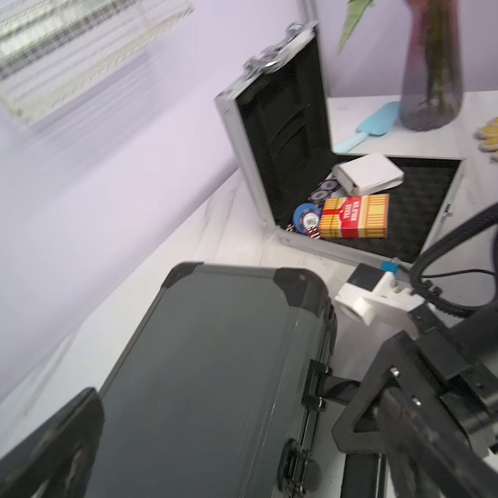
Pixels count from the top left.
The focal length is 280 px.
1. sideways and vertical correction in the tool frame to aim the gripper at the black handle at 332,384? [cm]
right: 7.2 cm, down: 11.5 cm
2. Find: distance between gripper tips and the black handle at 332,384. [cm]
16.8 cm
